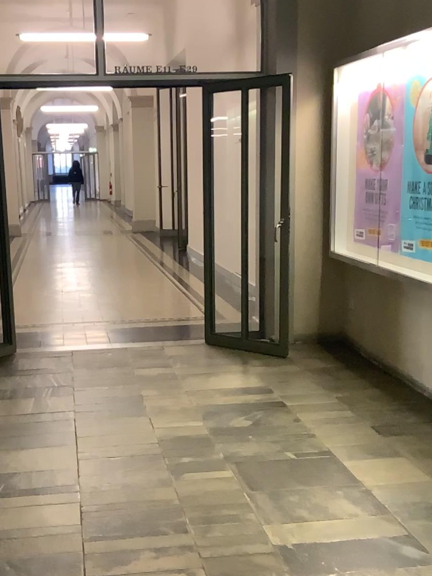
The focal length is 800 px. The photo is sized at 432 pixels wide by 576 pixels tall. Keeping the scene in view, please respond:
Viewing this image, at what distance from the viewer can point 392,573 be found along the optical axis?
2.98 m

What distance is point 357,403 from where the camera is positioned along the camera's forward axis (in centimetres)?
501

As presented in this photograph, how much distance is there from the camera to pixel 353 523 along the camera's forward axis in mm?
3385

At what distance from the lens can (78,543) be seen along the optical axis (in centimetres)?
320

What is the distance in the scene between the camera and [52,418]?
4.79 metres

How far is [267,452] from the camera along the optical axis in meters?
4.22

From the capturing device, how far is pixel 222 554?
10.2 feet
